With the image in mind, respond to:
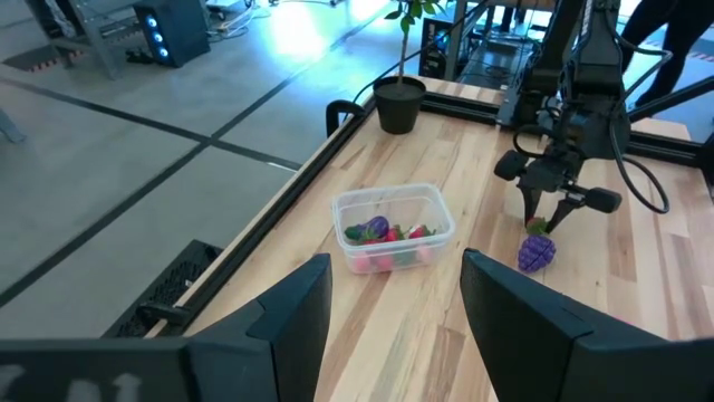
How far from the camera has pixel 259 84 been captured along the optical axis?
9.762 feet

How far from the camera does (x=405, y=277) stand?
56.8 cm

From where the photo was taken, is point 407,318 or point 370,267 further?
point 370,267

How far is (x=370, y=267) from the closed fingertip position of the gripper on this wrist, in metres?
0.452

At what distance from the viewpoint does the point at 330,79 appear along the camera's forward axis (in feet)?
9.975

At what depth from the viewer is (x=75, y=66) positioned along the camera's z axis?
327.9 centimetres

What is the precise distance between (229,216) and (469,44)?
244.1 centimetres

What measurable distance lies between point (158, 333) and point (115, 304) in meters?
1.239

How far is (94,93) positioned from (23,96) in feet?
1.713

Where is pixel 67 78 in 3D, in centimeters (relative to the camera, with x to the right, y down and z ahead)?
(-253.9, -108.9, 309.4)

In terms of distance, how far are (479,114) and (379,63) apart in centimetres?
262.2

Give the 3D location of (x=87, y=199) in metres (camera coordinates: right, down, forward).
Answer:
(-1.487, -0.029, 1.947)

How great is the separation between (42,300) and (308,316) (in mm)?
1949

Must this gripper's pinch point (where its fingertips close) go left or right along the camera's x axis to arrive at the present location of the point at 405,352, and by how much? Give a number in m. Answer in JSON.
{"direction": "right", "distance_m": 0.050}

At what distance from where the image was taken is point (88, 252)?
5.468ft

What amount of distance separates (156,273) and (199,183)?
2.040ft

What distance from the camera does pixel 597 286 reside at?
0.553m

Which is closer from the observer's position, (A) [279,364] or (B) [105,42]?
(A) [279,364]

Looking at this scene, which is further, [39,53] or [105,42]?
[39,53]

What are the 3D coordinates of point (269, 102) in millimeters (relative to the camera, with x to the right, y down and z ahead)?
(-697, -782, 2756)

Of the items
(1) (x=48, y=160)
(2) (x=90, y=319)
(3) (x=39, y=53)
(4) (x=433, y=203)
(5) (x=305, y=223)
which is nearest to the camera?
(4) (x=433, y=203)

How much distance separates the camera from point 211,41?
3.746 meters

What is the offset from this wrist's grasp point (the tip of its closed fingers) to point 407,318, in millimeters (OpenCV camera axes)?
(57, 144, 407)

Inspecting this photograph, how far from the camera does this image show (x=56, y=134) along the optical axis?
7.967 ft

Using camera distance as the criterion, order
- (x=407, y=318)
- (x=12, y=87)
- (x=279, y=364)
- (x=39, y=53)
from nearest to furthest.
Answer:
(x=279, y=364)
(x=407, y=318)
(x=12, y=87)
(x=39, y=53)

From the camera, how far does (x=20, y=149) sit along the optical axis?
2.302 m

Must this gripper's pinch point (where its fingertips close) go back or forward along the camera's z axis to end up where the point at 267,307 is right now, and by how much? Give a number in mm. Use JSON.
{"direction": "back", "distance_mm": 39}
